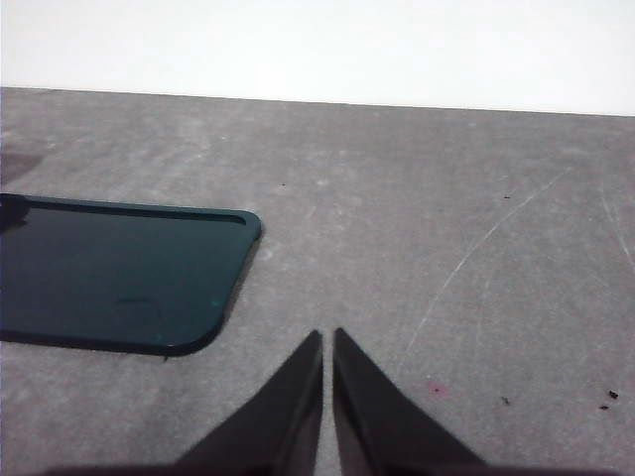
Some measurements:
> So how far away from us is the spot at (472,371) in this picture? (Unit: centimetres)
26 cm
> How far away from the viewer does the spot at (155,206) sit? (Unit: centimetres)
41 cm
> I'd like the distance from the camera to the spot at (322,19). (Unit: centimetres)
64 cm
